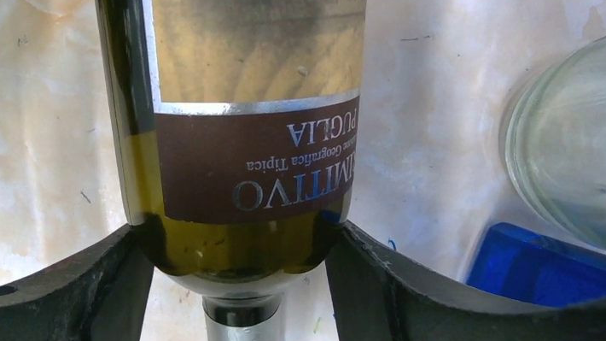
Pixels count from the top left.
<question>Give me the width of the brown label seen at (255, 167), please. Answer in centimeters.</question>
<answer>approx. 2.8 centimeters</answer>
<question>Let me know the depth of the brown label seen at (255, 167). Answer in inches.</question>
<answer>approx. 3.7 inches</answer>
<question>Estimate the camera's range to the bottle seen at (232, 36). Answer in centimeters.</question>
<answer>approx. 8.4 centimeters</answer>
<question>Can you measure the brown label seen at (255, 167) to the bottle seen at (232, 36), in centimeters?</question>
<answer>approx. 3.2 centimeters</answer>
